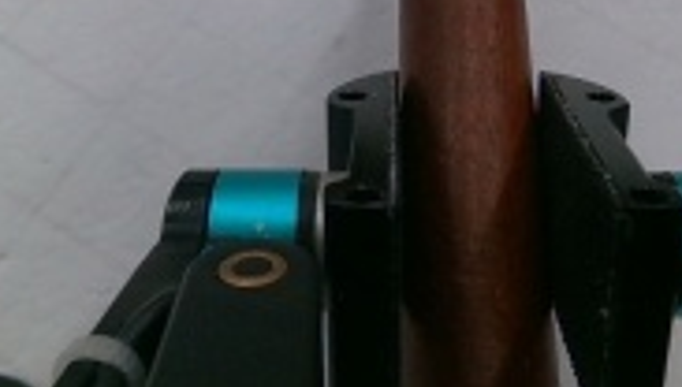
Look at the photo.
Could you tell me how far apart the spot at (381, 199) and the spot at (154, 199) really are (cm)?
approx 7 centimeters
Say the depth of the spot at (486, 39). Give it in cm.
I'd say 10 centimeters.
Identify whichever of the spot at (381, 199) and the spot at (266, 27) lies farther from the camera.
I'd go with the spot at (266, 27).
